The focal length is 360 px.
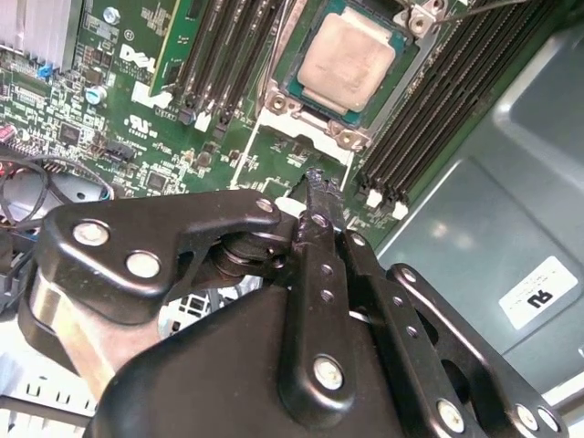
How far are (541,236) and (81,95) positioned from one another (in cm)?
25.1

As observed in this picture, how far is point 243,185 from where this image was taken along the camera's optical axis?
0.801 feet

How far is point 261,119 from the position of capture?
0.201 meters

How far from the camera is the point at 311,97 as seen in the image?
0.672 feet

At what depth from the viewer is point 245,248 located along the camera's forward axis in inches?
4.23

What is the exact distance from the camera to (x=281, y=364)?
6.5 centimetres

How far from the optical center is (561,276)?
140mm

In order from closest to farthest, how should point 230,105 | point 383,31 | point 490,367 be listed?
point 490,367, point 383,31, point 230,105

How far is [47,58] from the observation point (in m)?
0.190

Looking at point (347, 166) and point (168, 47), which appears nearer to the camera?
point (168, 47)

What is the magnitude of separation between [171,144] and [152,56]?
0.052 meters

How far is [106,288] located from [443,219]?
200mm

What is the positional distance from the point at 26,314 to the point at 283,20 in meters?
0.176

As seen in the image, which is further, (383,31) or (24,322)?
(383,31)

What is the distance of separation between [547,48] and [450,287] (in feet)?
0.461

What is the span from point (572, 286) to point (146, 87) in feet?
0.745

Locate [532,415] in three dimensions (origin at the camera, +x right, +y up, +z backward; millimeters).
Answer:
(55, -45, -81)

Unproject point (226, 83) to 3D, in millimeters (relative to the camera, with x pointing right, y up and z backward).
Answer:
(-36, 76, -205)

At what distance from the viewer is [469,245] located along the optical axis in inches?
7.52

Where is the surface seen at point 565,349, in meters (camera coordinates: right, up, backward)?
(0.099, -0.048, -0.128)

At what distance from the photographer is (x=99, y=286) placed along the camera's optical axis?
2.46 inches

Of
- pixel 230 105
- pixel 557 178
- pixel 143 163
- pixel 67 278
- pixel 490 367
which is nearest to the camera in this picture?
pixel 67 278

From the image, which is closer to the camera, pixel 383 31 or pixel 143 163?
pixel 383 31
